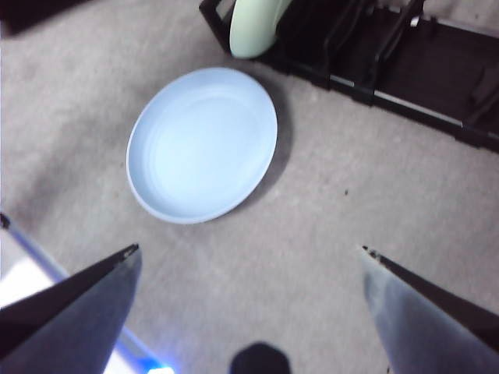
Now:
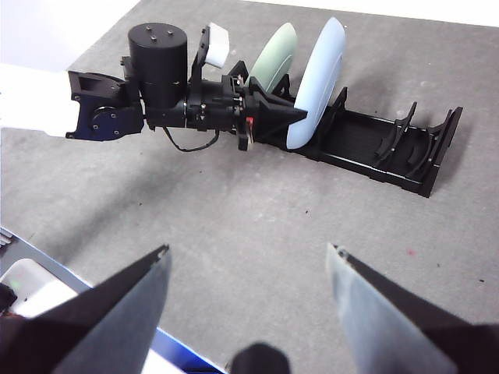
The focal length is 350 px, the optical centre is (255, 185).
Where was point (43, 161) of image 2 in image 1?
[13, 100]
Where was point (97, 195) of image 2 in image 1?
[72, 149]
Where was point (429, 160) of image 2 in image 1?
out of view
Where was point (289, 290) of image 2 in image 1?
[313, 314]
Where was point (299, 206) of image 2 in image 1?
[336, 182]
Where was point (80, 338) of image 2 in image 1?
on the gripper
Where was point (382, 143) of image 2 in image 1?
[484, 78]
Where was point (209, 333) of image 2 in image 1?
[202, 360]
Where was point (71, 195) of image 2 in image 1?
[43, 149]
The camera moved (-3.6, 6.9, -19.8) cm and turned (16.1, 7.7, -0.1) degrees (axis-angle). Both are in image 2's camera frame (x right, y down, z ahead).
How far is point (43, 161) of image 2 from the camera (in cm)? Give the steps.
Match in image 1: (13, 100)
Lens distortion: small
Corrected for the turn = (13, 100) rotated by (-16.1, -7.7, 0.1) degrees = (-55, 196)
Parallax in x = -55 - 43 = -98 px
Pixels from centre = -55 - 255 = -310 px
Depth = (focal length × move right - pixels from centre × move ahead) / parallax = (350 × (-3.6) - (-310) × (-19.8)) / (-98) = (-1260 - 6138) / (-98) = -7398 / (-98) = 75.5 cm
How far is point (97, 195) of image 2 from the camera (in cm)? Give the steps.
Match in image 1: (72, 149)
Lens distortion: small
Corrected for the turn = (72, 149) rotated by (-16.1, -7.7, 0.1) degrees = (4, 249)
Parallax in x = 4 - 97 = -93 px
Pixels from centre = 4 - 255 = -251 px
Depth = (focal length × move right - pixels from centre × move ahead) / parallax = (350 × (-3.6) - (-251) × (-19.8)) / (-93) = (-1260 - 4969.8) / (-93) = -6229.8 / (-93) = 67.0 cm
